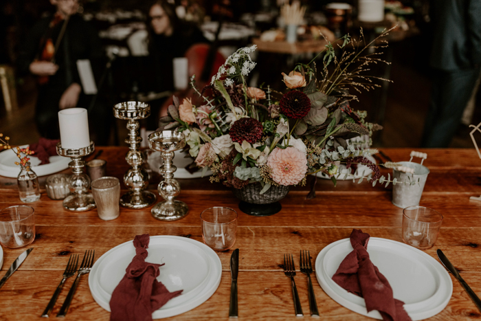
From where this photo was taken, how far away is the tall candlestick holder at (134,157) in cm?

148

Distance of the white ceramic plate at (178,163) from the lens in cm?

171

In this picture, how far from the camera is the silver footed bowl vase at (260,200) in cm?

141

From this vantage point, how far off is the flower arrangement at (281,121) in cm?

135

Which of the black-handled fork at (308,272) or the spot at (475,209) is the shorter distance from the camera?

black-handled fork at (308,272)

